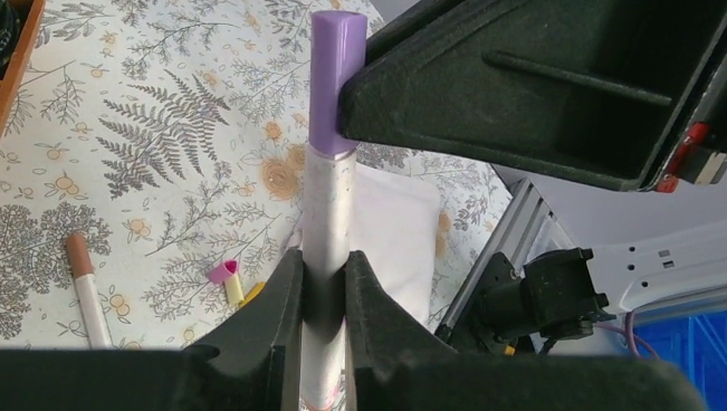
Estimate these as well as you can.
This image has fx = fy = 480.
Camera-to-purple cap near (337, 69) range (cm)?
10.2cm.
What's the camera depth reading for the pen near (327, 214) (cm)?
11.8cm.
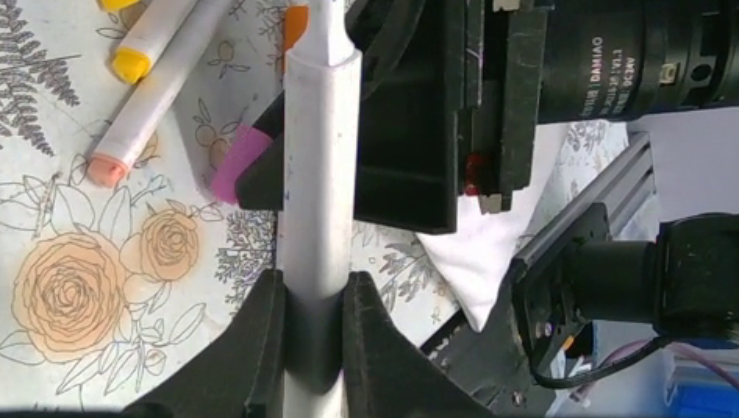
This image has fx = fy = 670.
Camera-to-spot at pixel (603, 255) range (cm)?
51.9cm.
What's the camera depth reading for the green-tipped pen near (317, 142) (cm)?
11.0cm.
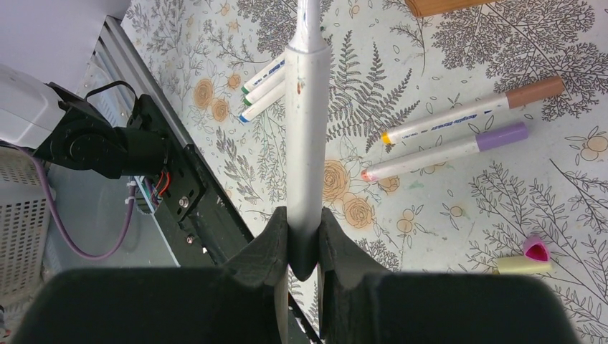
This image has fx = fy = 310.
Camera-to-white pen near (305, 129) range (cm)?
9.3cm.
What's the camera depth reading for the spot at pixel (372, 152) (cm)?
27.4cm.
